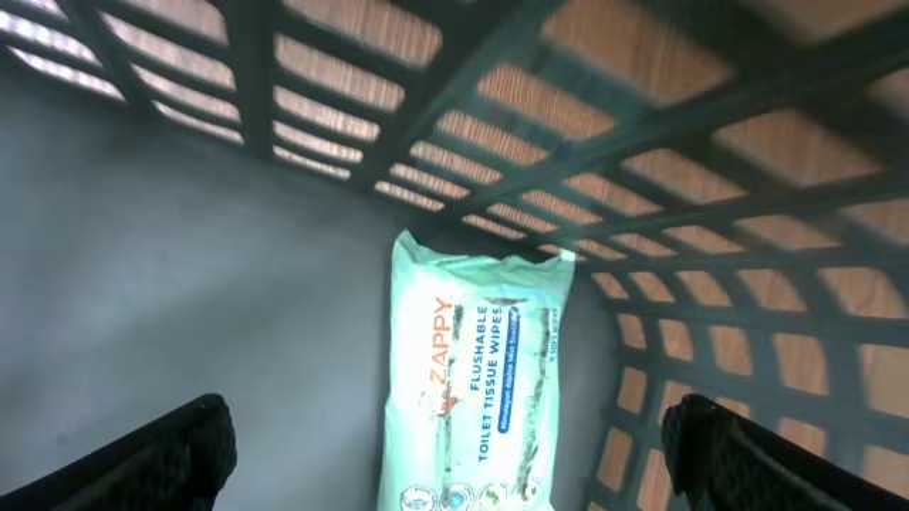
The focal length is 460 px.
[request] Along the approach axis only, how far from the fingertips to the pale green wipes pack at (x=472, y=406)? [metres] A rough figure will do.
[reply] 0.06 m.
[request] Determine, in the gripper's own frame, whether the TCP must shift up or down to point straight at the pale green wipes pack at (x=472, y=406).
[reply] Down.
